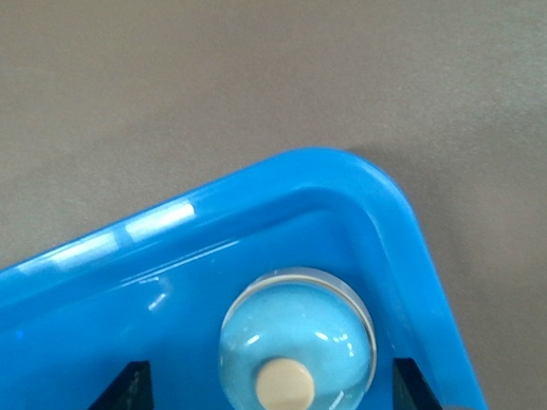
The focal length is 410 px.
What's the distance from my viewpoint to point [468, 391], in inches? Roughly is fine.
5 in
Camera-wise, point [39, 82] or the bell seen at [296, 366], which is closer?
the bell seen at [296, 366]
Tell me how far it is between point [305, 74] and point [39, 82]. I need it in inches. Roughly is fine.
5 in
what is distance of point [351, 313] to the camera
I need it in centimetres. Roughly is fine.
15 cm
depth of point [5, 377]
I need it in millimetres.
207 mm
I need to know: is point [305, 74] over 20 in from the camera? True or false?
false
